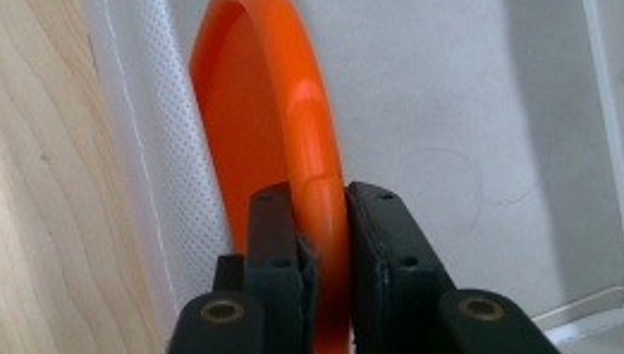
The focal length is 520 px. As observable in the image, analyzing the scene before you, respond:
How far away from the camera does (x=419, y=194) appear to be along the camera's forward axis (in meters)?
0.305

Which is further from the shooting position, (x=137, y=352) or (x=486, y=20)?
(x=486, y=20)

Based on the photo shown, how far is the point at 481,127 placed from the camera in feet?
1.028

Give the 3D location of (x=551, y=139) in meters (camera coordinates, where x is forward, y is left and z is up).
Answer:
(0.324, -0.144, 0.022)

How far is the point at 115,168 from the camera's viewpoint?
10.40 inches

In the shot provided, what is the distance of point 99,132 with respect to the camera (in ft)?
0.862

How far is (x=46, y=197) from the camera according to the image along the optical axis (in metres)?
0.257

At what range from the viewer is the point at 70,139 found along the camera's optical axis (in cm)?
25.9

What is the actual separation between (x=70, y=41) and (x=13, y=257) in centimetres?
11.4

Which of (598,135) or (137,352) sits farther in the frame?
(598,135)

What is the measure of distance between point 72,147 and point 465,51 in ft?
0.737

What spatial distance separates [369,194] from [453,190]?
0.220m

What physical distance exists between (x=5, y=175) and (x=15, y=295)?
61mm

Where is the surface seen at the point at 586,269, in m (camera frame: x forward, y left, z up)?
(0.331, -0.170, -0.057)

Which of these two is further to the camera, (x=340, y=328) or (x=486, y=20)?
(x=486, y=20)

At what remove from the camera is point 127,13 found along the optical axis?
92 millimetres

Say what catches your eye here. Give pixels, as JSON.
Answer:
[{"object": "orange plate", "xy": [276, 104]}]

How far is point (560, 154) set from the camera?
326 mm
